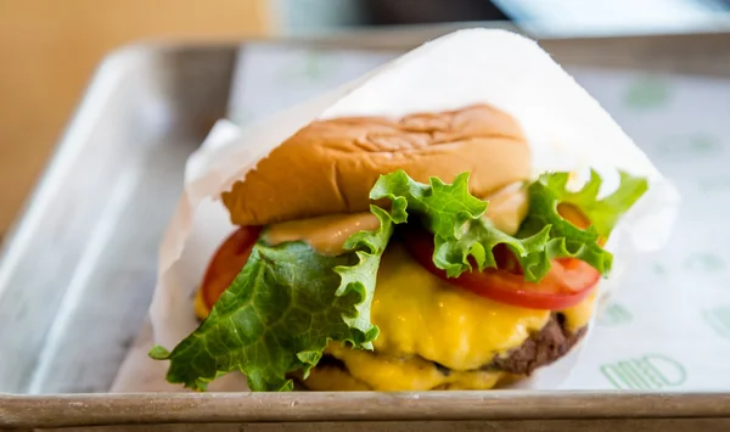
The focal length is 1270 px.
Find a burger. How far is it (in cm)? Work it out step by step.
Location: (402, 258)
Endpoints: (150, 353), (646, 189)
Size in pixels = sqrt((646 - 150)**2 + (353 - 189)**2) = 522 px
Actual size ~ 15.5 cm
Depth = focal length * actual size / size in pixels = 1270 * 15.5 / 522 = 37.7 cm
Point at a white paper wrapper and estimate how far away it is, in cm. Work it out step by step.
Location: (397, 97)
Endpoints: (163, 243), (596, 107)
Size in pixels = sqrt((596 - 163)**2 + (243 - 107)**2) = 454 px
Actual size ~ 15.2 cm
Depth = focal length * actual size / size in pixels = 1270 * 15.2 / 454 = 42.5 cm
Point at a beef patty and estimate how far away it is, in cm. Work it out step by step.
Location: (517, 357)
Endpoints: (318, 366), (580, 337)
Size in pixels = sqrt((580 - 318)**2 + (366 - 337)**2) = 264 px
Actual size ~ 8.0 cm
Depth = focal length * actual size / size in pixels = 1270 * 8.0 / 264 = 38.5 cm
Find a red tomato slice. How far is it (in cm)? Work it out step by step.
Location: (511, 282)
Endpoints: (411, 253), (589, 292)
Size in pixels = sqrt((589 - 411)**2 + (292 - 253)**2) = 182 px
Actual size ~ 5.4 cm
Depth = focal length * actual size / size in pixels = 1270 * 5.4 / 182 = 37.7 cm
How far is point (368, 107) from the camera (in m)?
0.42
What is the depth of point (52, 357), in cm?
44.7
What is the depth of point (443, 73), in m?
0.43
